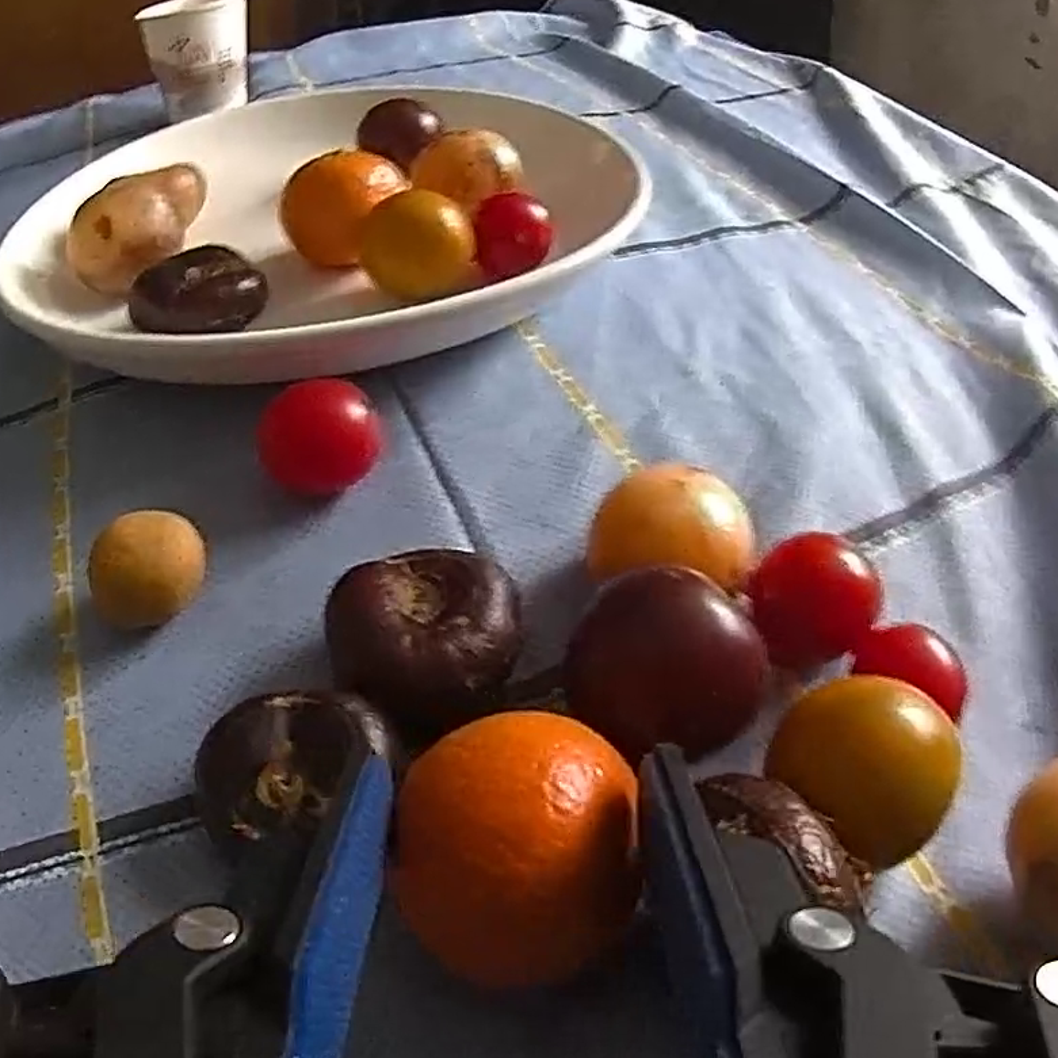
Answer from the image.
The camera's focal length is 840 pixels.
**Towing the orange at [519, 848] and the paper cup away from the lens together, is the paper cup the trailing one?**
No

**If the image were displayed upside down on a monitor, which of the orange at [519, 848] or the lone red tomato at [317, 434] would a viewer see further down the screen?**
The lone red tomato

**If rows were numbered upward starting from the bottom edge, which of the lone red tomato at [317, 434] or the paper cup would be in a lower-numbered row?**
The lone red tomato

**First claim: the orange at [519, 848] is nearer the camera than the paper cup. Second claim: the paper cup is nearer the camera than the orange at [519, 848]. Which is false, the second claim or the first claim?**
The second claim

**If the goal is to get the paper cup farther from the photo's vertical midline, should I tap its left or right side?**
Right

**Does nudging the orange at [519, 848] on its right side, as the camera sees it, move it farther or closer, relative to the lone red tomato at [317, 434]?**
Closer

